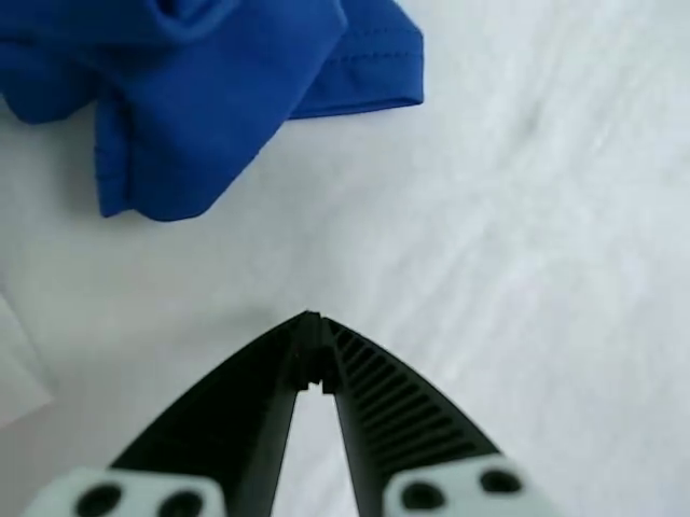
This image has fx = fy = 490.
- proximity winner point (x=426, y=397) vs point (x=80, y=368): point (x=426, y=397)
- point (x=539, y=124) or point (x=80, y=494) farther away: point (x=539, y=124)
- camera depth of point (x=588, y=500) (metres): 0.138
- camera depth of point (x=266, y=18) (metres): 0.095
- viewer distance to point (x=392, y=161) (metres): 0.134
